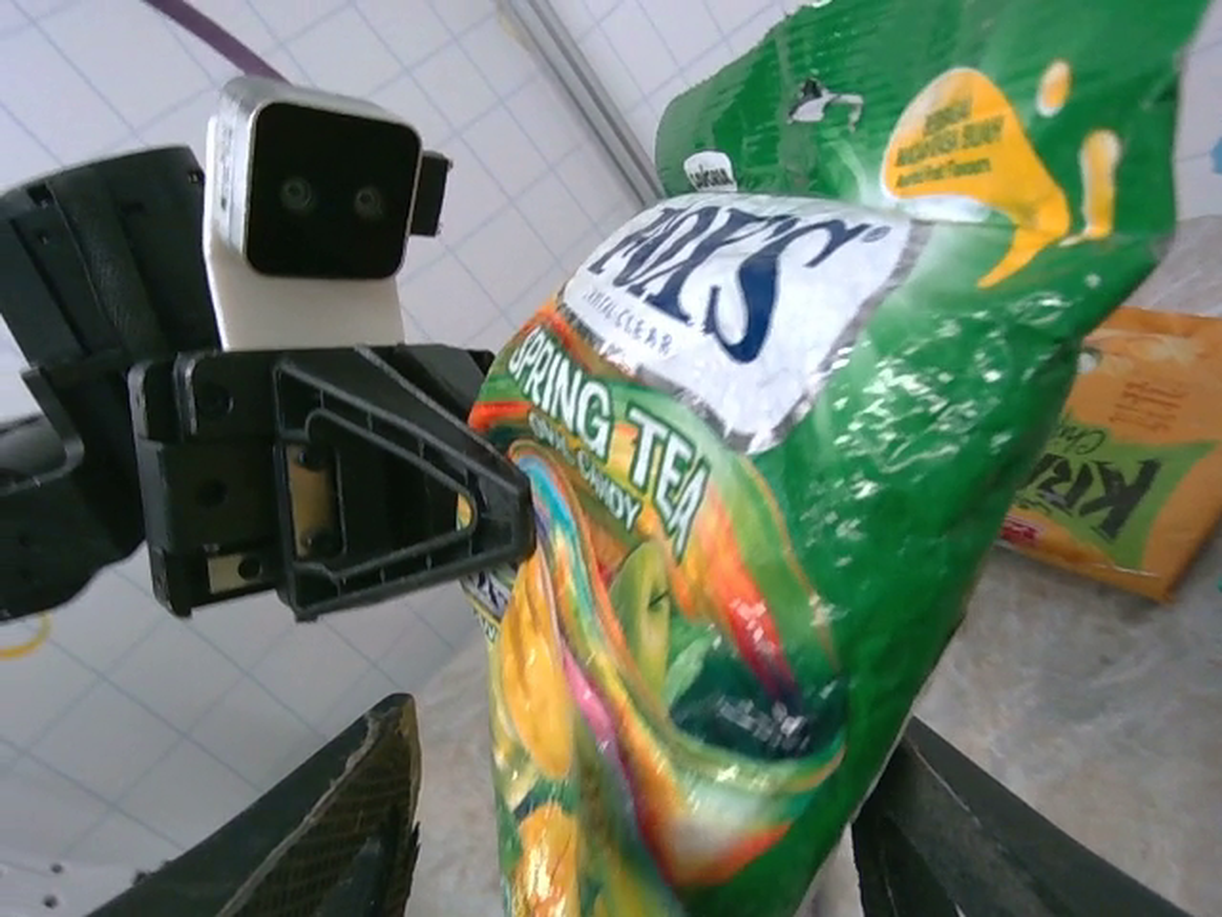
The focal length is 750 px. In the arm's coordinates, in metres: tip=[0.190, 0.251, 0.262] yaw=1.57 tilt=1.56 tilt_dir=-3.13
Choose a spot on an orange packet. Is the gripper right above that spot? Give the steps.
Orange packet: at (1117, 505)
Spot straight below the gripper: (634, 732)
Gap right in the picture ≈ 0.131 m
Gap up in the picture ≈ 0.250 m
Picture right, in the arm's axes = (cos(yaw), sin(yaw)) = (cos(1.57), sin(1.57)) = (0.001, 1.000)
Picture up, in the arm's axes = (-sin(yaw), cos(yaw)) = (-1.000, 0.001)
Move = gap right × picture right + gap up × picture up = 0.131 × (0.001, 1.000) + 0.250 × (-1.000, 0.001) = (-0.250, 0.131) m
Target = tip + move = (0.190, 0.251) + (-0.250, 0.131) = (-0.060, 0.382) m
Distance to move = √((-0.250)² + 0.131²) = 0.282 m
Lined up (within 0.02 m)? 0.282 ≥ 0.02, so no
